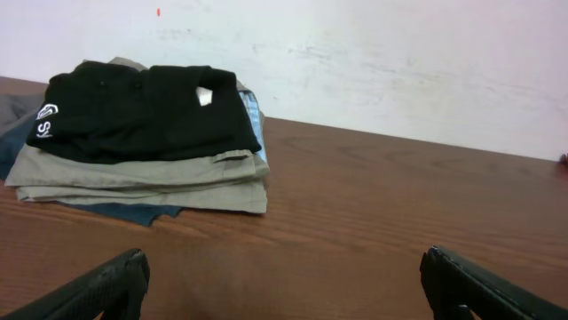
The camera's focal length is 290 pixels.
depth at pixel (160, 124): 32.8 centimeters
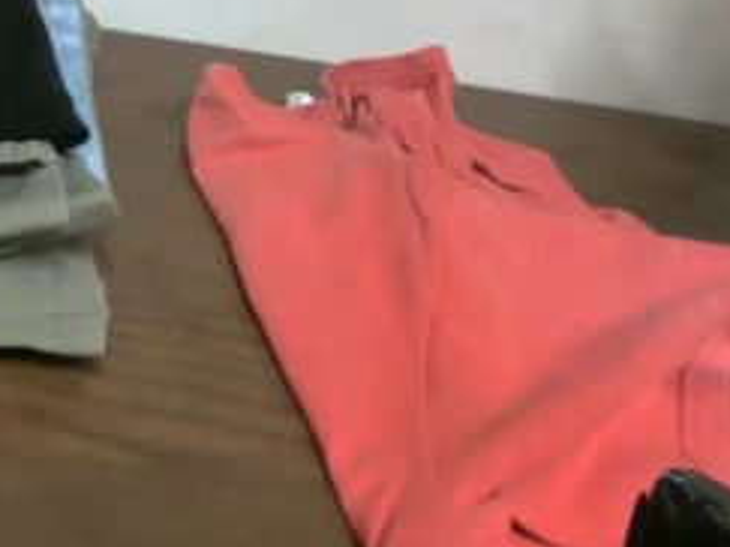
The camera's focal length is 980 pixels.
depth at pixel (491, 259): 44.9 centimeters
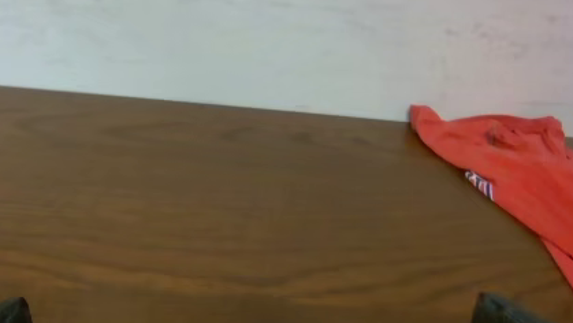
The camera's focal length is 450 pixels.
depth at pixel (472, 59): 59.5 centimeters
